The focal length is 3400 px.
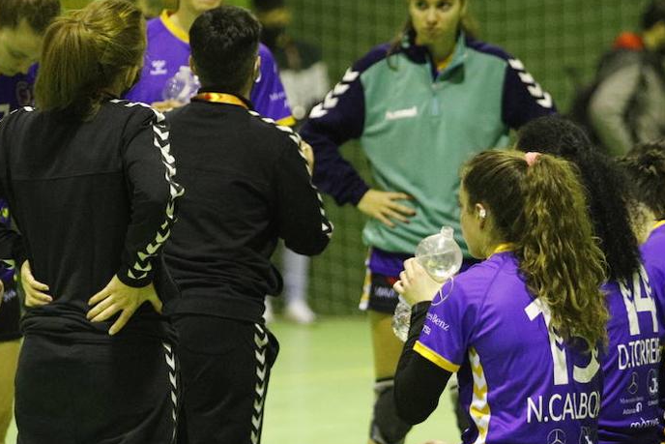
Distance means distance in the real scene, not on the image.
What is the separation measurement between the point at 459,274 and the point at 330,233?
1.20 m

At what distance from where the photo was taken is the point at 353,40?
2485cm

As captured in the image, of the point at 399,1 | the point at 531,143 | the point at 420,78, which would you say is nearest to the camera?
the point at 531,143

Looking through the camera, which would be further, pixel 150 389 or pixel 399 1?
pixel 399 1

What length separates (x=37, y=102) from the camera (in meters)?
7.13

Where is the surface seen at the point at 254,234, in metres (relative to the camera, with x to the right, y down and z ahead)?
(-0.18, 0.03, 8.06)

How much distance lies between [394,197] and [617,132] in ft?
29.3

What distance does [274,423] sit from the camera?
16004 mm

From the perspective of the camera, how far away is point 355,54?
81.3 feet

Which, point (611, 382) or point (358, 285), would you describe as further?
point (358, 285)

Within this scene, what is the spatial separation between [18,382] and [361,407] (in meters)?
9.89

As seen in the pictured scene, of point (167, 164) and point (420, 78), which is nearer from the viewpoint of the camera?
point (167, 164)

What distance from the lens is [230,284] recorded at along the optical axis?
800 cm

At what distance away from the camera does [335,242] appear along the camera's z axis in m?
24.6

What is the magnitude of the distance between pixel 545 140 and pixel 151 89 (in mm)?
1799

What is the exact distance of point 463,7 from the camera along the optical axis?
34.8 ft

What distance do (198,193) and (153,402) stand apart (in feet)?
3.62

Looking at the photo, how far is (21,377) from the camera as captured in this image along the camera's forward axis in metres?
7.03

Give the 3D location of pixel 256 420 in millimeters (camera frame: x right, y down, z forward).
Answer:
(-181, 472, 8088)

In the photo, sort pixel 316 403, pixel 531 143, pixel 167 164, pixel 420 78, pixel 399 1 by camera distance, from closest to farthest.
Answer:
1. pixel 167 164
2. pixel 531 143
3. pixel 420 78
4. pixel 316 403
5. pixel 399 1

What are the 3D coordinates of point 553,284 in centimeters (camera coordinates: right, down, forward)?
(45, 13, 691)

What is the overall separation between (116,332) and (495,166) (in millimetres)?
862

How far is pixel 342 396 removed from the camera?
17.5 m
